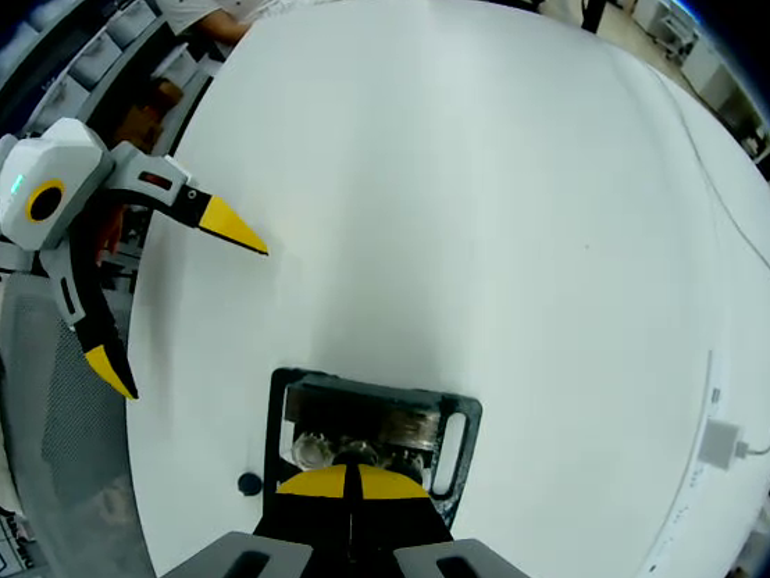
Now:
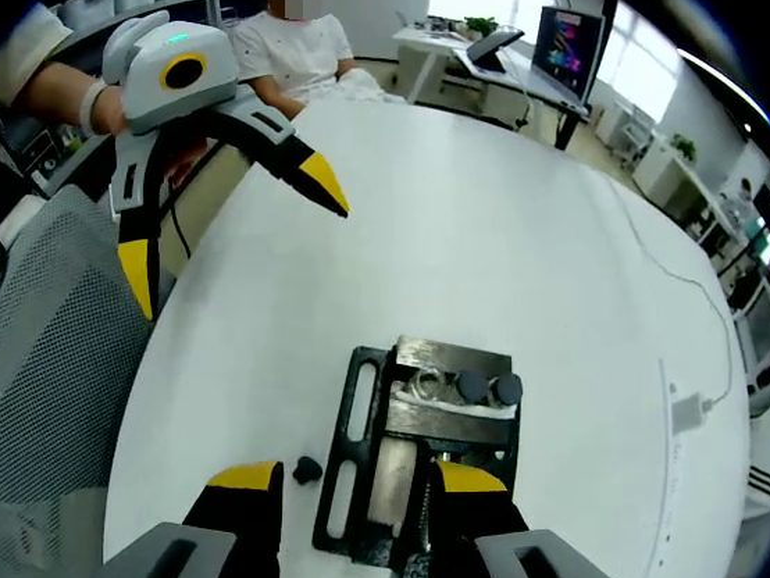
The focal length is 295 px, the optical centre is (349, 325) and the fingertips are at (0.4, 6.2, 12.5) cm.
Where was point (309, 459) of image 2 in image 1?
[252, 475]
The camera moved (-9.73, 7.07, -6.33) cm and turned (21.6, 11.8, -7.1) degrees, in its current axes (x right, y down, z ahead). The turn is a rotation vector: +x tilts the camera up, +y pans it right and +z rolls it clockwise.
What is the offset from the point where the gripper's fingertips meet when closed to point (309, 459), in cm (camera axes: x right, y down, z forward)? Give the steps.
In image 1: (252, 475)
Lens distortion: too large to triangulate
Depth by eye ~ 18.3 cm
Right of the camera ~ -2.7 cm
Down from the camera ~ 9.0 cm
Offset = (right, down, depth) - fingertips = (-2.7, 9.0, 18.3) - (0.4, 6.2, 12.5) = (-3.1, 2.8, 5.8) cm
If I closed now, would that point be between the fingertips? no
